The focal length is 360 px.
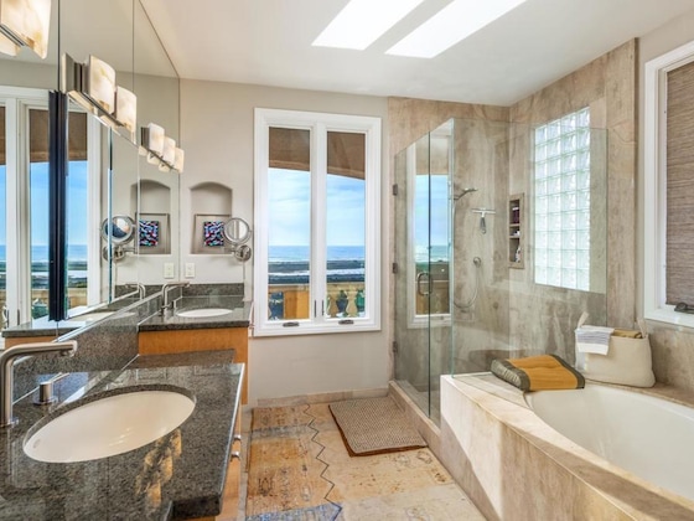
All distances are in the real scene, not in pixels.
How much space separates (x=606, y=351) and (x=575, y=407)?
1.24 ft

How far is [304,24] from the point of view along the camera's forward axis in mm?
2076

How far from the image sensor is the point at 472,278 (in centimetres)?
270

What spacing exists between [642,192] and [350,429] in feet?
7.85

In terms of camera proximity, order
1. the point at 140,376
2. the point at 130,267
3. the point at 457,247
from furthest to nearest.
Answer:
1. the point at 457,247
2. the point at 130,267
3. the point at 140,376

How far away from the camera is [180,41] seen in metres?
2.27

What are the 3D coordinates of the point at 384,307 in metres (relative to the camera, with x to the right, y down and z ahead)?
(0.32, 0.40, 3.13)

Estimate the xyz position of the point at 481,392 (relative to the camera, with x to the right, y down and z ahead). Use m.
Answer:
(0.72, 0.71, 1.96)

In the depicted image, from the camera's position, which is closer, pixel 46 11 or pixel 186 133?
pixel 46 11

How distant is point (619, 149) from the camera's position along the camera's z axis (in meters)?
2.32

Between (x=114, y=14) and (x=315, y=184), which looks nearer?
(x=114, y=14)

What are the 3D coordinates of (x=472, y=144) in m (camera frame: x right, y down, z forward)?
(0.92, -0.85, 2.67)

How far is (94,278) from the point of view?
1541 millimetres

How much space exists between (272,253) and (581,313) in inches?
91.5

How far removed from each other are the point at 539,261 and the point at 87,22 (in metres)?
2.99

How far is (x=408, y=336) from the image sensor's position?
9.87ft

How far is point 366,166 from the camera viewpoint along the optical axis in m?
3.11

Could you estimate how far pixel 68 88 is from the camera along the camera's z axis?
125cm

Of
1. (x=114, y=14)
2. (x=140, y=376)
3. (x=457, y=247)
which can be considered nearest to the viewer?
(x=140, y=376)

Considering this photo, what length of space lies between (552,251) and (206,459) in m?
2.73

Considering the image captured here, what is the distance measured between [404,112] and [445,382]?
7.22 feet

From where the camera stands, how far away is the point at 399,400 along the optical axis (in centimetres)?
290

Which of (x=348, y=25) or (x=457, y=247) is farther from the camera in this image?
(x=457, y=247)
